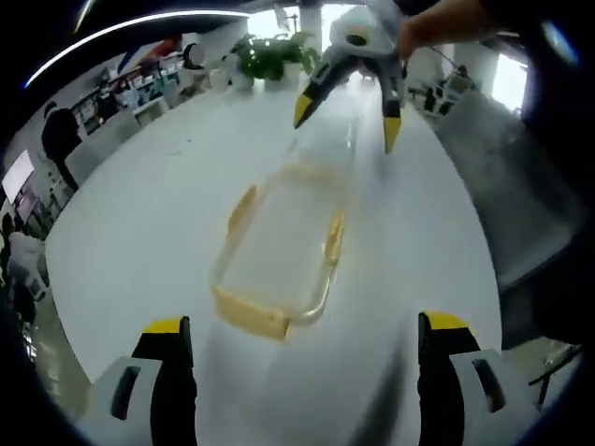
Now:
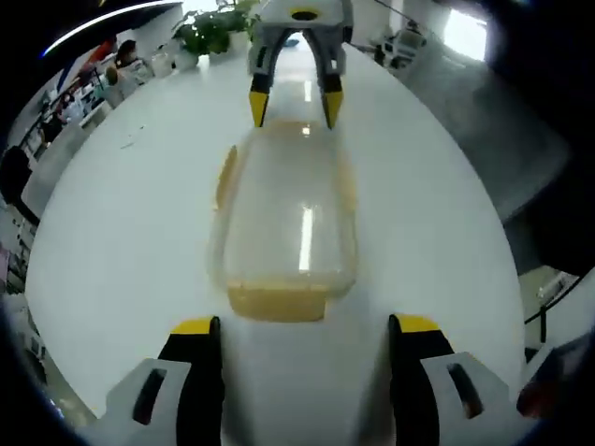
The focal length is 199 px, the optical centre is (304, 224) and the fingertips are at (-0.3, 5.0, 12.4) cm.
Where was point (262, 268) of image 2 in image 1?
[248, 288]
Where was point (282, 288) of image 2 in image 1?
[251, 305]
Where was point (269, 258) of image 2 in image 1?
[257, 282]
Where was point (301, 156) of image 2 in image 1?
[314, 202]
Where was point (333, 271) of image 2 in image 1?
[299, 303]
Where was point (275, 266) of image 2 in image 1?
[259, 289]
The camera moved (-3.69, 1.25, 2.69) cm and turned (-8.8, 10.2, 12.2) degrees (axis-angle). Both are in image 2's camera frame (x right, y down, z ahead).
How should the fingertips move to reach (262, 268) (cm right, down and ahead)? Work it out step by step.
Match in image 1: (248, 288)
Lens distortion: small
With the camera's turn undone = (248, 288) rotated by (8.8, -10.2, -12.2) degrees = (223, 273)
Shift in x = 223 - 262 = -39 px
Pixels from centre = 223 - 304 = -81 px
Depth = (focal length * move right - pixels from centre * move ahead) / shift = (199 * (-3.69) - (-81) * 2.69) / (-39) = (-734.31 - (-217.89)) / (-39) = -516.42 / (-39) = 13.2 cm
Right of the camera = (x - centre x) * depth / focal length = (262 - 304) * 13.2 / 199 = -2.8 cm
Down from the camera = (y - centre y) * depth / focal length = (268 - 224) * 13.2 / 199 = 2.9 cm
Offset = (right, down, depth) - fingertips = (-2.8, 2.9, 13.2) - (-0.3, 5.0, 12.4) = (-2.5, -2.1, 0.8) cm
Between the fingers? no
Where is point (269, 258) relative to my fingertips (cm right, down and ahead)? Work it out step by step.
Match in image 1: (257, 282)
Lens distortion: small
With the camera's turn undone = (257, 282) rotated by (8.8, -10.2, -12.2) degrees = (231, 265)
Shift in x = 231 - 269 = -38 px
Pixels from centre = 231 - 304 = -73 px
Depth = (focal length * move right - pixels from centre * move ahead) / shift = (199 * (-3.69) - (-73) * 2.69) / (-38) = (-734.31 - (-196.37)) / (-38) = -537.94 / (-38) = 14.2 cm
Right of the camera = (x - centre x) * depth / focal length = (269 - 304) * 14.2 / 199 = -2.5 cm
Down from the camera = (y - centre y) * depth / focal length = (258 - 224) * 14.2 / 199 = 2.4 cm
Offset = (right, down, depth) - fingertips = (-2.5, 2.4, 14.2) - (-0.3, 5.0, 12.4) = (-2.2, -2.6, 1.8) cm
Between the fingers? no
